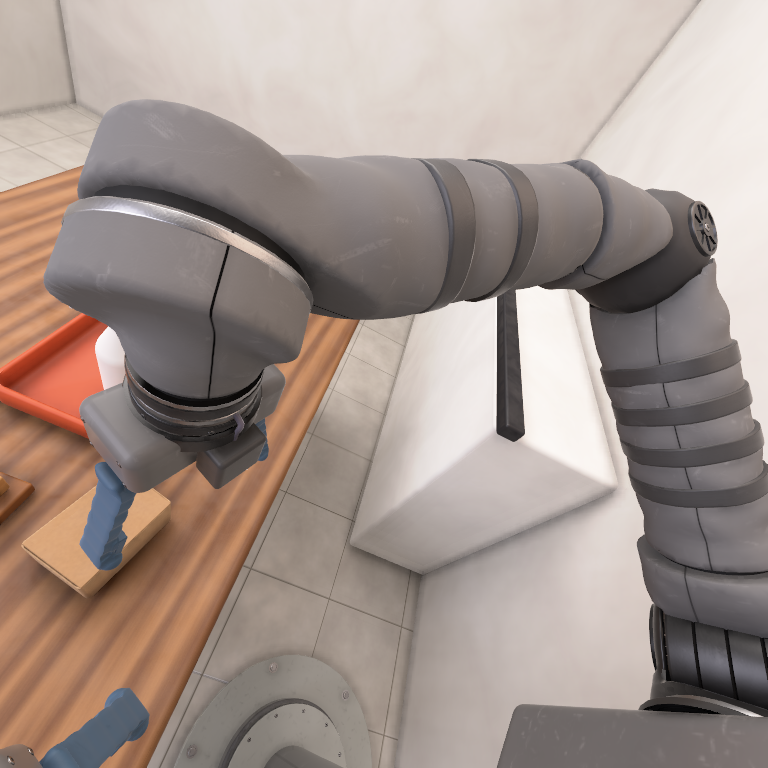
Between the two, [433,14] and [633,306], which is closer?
[633,306]

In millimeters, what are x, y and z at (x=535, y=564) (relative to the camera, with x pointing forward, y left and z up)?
(965, -404, -482)

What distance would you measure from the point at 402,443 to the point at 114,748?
47.67 inches

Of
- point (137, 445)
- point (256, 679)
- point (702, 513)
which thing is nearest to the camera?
point (137, 445)

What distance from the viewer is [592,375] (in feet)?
3.609

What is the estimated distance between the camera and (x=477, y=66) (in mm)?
1861

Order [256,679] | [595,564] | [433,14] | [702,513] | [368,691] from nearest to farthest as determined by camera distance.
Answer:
1. [702,513]
2. [595,564]
3. [256,679]
4. [368,691]
5. [433,14]

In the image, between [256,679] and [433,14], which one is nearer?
[256,679]

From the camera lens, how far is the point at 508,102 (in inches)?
76.01

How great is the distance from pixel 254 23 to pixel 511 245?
2.670m

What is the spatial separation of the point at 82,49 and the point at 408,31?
2.010 meters

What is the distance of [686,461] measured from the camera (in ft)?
0.918

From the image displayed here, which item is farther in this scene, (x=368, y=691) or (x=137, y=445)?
(x=368, y=691)

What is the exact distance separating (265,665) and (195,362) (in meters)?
1.313

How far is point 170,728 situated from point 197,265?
139.4cm

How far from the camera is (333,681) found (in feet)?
3.732

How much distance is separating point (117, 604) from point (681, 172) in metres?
1.757

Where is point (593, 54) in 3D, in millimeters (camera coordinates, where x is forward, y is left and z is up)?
(1741, -1008, 1586)

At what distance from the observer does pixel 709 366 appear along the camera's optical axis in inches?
10.46

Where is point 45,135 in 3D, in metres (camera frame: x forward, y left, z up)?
(2.120, 1.985, 1.457)

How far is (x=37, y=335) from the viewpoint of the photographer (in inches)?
25.31

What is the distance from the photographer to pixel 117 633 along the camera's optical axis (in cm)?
46.5

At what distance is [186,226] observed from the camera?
10.1 centimetres
